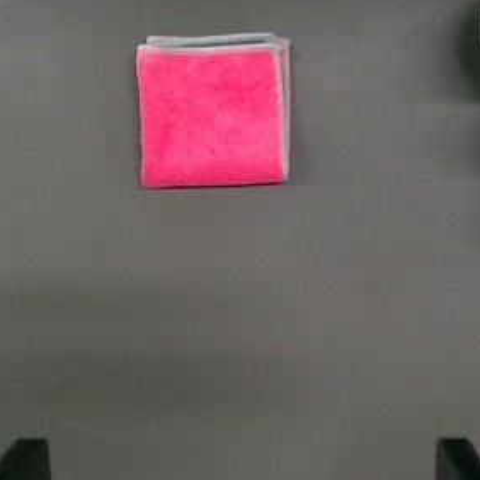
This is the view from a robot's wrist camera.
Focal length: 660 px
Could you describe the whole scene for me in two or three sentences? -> A pink cloth with grayish edging lies neatly folded into a square on a plain dark gray surface. Two dark gripper tips show at the bottom corners, and a dark blurry shape sits at the upper right edge. The rest of the surface is empty.
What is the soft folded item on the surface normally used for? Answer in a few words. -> Wiping and cleaning surfaces
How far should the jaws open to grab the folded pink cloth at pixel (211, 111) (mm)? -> 120 mm
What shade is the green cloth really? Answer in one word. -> Pink
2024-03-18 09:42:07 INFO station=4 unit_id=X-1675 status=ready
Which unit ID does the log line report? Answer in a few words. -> X-1675
